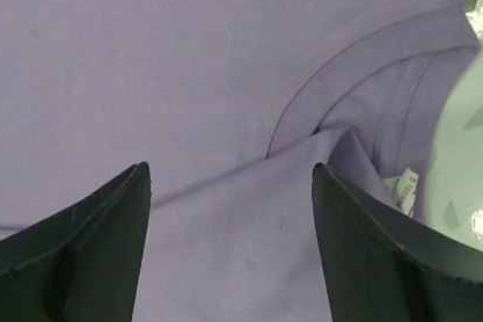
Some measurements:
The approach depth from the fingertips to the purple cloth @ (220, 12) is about 13.3 centimetres.
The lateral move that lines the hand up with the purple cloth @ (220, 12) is 0.7 centimetres left.
